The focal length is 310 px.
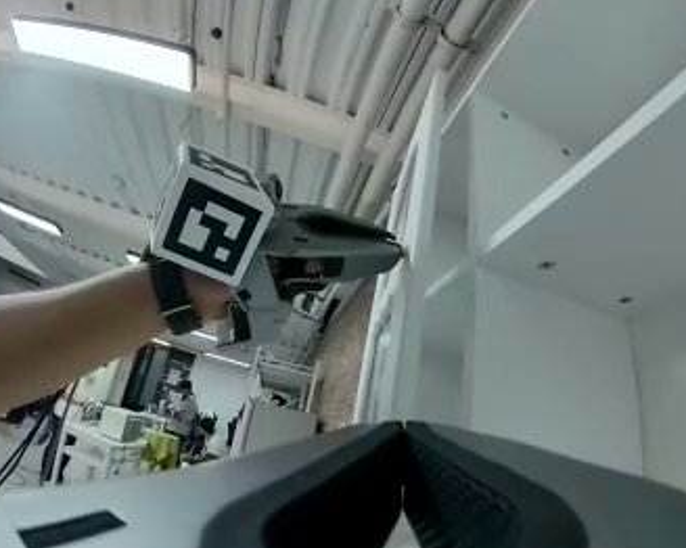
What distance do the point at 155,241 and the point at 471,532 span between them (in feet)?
0.717

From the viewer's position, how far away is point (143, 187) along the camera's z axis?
2.669 meters

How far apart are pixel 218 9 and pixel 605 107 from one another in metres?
1.655

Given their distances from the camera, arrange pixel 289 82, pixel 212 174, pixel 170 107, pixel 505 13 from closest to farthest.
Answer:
pixel 212 174
pixel 505 13
pixel 289 82
pixel 170 107

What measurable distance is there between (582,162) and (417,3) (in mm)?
938

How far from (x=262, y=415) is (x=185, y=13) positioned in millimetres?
2470

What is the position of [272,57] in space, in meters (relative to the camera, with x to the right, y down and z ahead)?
(-0.389, -1.075, 1.418)

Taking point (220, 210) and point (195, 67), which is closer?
point (220, 210)

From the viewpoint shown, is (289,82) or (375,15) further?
(289,82)

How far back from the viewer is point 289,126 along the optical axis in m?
1.533

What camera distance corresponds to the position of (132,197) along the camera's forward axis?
9.400 ft

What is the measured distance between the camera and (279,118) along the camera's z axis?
150.3 centimetres

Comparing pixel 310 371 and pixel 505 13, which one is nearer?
pixel 505 13

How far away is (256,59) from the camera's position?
1.427 metres

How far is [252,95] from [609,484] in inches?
71.94

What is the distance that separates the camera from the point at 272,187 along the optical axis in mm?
255

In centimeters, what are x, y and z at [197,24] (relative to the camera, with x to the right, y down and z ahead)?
(-77.3, -121.3, 129.7)

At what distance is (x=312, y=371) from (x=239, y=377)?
86.23 inches

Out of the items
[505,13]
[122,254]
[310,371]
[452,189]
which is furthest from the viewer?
[122,254]

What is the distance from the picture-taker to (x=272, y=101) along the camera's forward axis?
1523mm

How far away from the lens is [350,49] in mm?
1281

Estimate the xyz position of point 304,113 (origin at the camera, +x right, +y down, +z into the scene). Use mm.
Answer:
(-219, -817, 1537)

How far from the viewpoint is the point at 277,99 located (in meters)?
1.530
